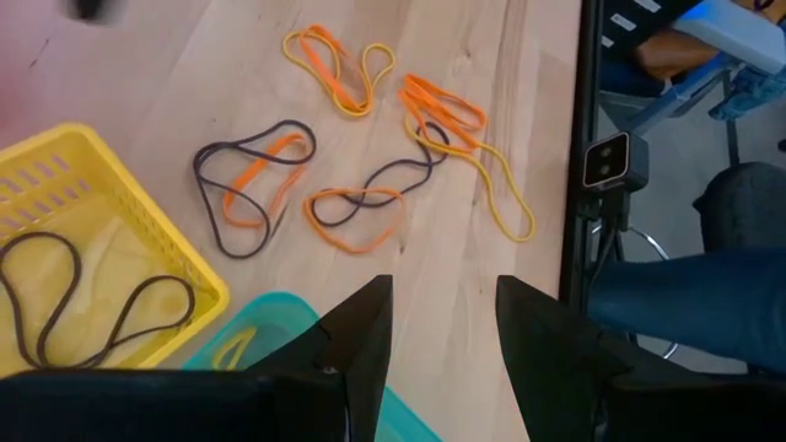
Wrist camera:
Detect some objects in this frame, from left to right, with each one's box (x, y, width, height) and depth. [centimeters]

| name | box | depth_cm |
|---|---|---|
| yellow plastic basket | [0, 124, 228, 244] | 18.9 |
| orange rubber band | [222, 134, 84, 94] | 27.8 |
| black rubber band | [309, 122, 140, 105] | 31.6 |
| orange rubber band | [399, 74, 87, 79] | 32.9 |
| small black camera | [582, 131, 66, 62] | 32.9 |

